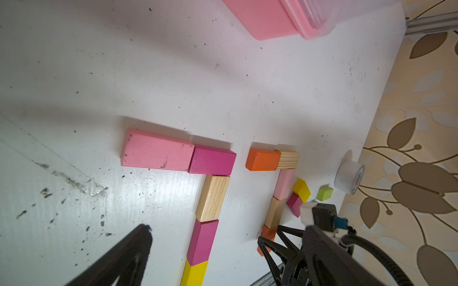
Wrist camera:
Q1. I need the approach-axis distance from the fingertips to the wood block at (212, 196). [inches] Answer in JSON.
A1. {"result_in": 3.5}

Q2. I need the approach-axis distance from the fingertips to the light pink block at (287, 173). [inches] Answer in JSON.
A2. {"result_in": 7.0}

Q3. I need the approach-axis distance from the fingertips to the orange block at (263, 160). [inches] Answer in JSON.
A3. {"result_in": 5.6}

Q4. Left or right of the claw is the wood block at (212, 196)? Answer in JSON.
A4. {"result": "left"}

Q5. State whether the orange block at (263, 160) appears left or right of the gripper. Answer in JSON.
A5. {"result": "right"}

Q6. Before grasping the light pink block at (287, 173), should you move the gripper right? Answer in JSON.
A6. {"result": true}

